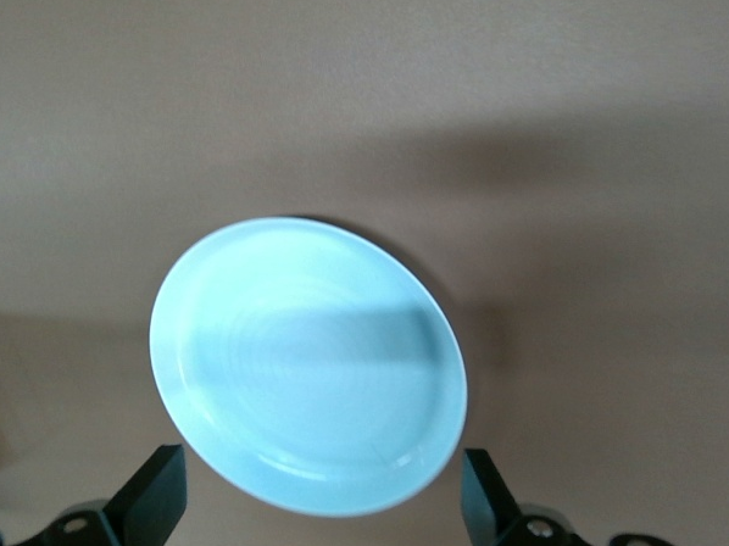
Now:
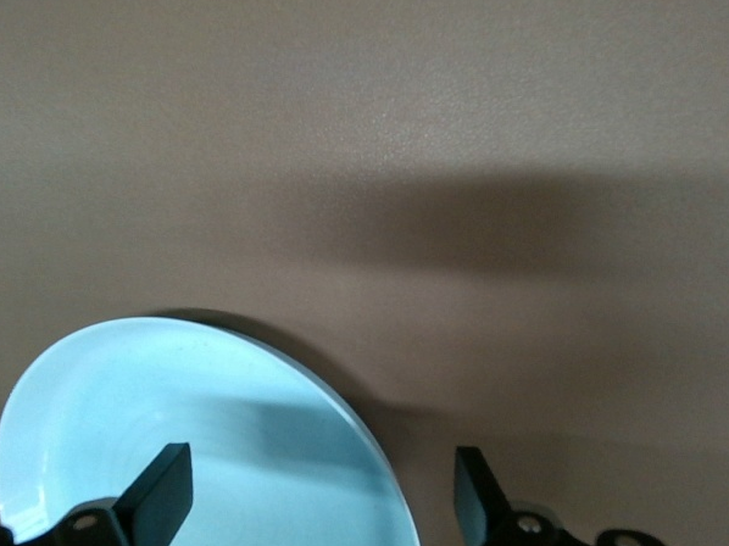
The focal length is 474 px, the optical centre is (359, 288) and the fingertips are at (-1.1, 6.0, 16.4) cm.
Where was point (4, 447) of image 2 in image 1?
[154, 332]
